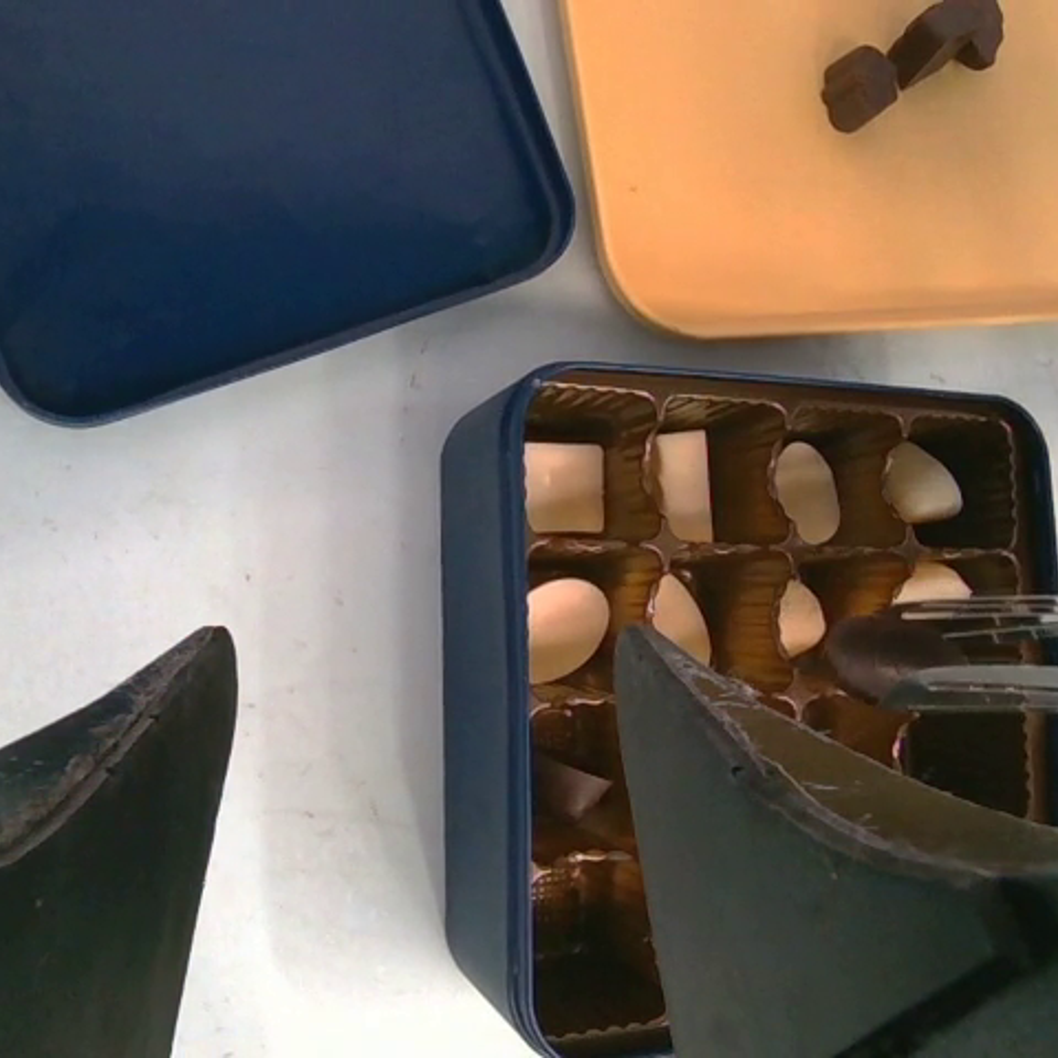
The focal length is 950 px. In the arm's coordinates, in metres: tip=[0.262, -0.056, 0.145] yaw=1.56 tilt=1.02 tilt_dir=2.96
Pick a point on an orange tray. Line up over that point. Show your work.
Orange tray: at (1026, 199)
Spot straight below the gripper: (300, 643)
Error right in the image ≈ 0.290 m
Error up in the image ≈ 0.179 m
Image right, in the arm's axes = (cos(yaw), sin(yaw)) = (cos(1.56), sin(1.56)) = (0.011, 1.000)
Image up, in the arm's axes = (-sin(yaw), cos(yaw)) = (-1.000, 0.011)
Move = error right × image right + error up × image up = 0.290 × (0.011, 1.000) + 0.179 × (-1.000, 0.011) = (-0.176, 0.292) m
New position = tip + move = (0.262, -0.056) + (-0.176, 0.292) = (0.086, 0.236) m
Distance to move = √((-0.176)² + 0.292²) = 0.341 m
Lined up before moving (within 0.02 m)? 0.341 ≥ 0.02, so no
